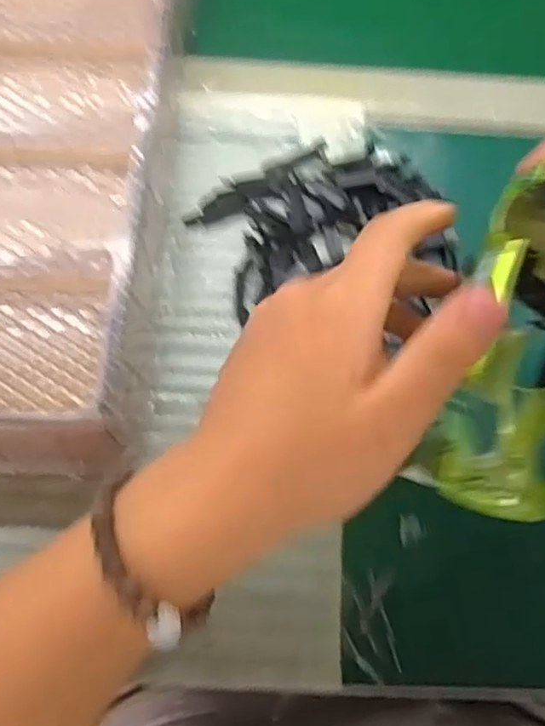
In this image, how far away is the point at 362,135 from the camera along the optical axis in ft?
1.232

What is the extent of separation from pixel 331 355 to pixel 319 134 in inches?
8.51

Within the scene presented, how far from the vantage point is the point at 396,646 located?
300mm

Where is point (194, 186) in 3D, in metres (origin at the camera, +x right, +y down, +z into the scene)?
(-0.043, -0.100, 0.357)

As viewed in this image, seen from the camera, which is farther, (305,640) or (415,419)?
(305,640)

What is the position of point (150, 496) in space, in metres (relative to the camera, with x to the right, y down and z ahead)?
(-0.041, 0.044, 0.227)

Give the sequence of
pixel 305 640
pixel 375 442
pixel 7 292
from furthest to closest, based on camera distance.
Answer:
pixel 7 292
pixel 305 640
pixel 375 442

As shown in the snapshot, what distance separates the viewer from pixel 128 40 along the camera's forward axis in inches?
15.09

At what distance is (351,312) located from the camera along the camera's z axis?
0.696ft

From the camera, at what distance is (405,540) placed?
1.023ft

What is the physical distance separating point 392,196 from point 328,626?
8.65 inches

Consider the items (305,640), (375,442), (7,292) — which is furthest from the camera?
(7,292)

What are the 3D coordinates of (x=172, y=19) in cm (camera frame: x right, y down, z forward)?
(-5.7, -19.8, 35.5)

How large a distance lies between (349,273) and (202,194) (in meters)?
0.165

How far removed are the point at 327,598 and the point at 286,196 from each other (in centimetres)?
20.7

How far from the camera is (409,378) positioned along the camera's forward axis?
0.206 meters

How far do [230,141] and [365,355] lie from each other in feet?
0.700

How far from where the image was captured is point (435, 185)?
368mm

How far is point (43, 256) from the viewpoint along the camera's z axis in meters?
0.341

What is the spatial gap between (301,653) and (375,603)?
0.039 metres

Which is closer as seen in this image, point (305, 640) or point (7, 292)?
point (305, 640)

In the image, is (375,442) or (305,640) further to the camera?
(305,640)

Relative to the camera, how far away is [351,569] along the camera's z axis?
30.8cm
